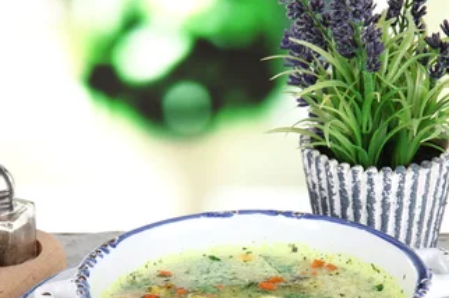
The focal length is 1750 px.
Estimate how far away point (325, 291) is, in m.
0.946
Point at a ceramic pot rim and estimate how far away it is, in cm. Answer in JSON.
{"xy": [384, 169], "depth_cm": 104.3}
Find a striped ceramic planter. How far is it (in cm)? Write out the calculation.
Pixel: (384, 194)
Edge pixels: (307, 183), (445, 204)
Size in the image = sqrt((445 - 307)^2 + (204 - 183)^2) = 140 px
True size ≈ 8.4 cm
Depth = focal length * true size / size in the image = 1750 * 8.4 / 140 = 105.0 cm
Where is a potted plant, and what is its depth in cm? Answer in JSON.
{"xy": [384, 89], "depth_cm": 104.2}
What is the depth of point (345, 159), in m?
1.060
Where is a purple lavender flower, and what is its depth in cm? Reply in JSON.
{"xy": [301, 22], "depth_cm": 104.5}
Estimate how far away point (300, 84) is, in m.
1.070
